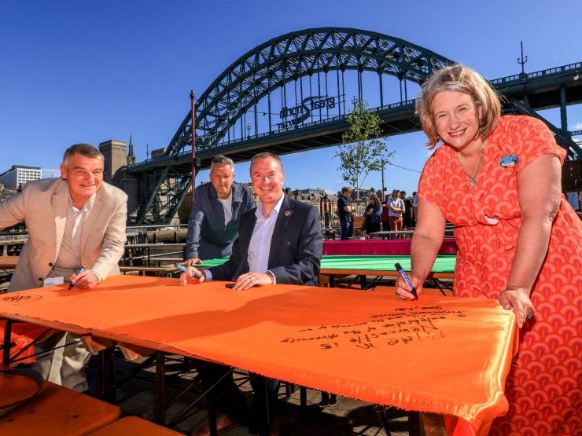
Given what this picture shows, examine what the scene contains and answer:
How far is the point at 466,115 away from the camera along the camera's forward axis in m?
1.44

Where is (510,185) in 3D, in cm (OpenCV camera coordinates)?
(86, -13, 143)

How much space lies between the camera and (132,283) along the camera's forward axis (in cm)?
224

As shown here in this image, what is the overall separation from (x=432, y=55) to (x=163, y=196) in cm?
3440

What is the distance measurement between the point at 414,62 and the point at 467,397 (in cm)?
3976

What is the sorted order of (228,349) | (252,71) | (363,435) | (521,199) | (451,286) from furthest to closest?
(252,71)
(451,286)
(363,435)
(521,199)
(228,349)

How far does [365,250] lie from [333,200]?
74139mm

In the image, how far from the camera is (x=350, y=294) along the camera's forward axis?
1715 mm

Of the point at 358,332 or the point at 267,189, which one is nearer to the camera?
the point at 358,332

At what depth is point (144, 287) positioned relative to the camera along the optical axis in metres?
2.11

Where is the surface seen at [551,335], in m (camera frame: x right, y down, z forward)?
(0.97, 0.44, 1.35)

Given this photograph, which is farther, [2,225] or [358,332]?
[2,225]

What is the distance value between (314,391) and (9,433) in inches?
90.3

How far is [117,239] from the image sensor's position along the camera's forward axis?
263 centimetres

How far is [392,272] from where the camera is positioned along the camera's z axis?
2.80 m

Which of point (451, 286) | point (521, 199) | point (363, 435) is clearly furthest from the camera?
point (451, 286)

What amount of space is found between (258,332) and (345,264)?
8.31 ft

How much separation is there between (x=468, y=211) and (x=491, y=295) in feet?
1.17

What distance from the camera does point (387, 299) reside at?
1.56 meters

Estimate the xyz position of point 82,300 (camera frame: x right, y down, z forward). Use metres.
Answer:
(-1.01, 0.40, 1.76)

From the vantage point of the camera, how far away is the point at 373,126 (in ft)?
70.5

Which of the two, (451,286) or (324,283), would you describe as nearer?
(324,283)

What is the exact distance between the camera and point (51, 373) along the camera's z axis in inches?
93.3
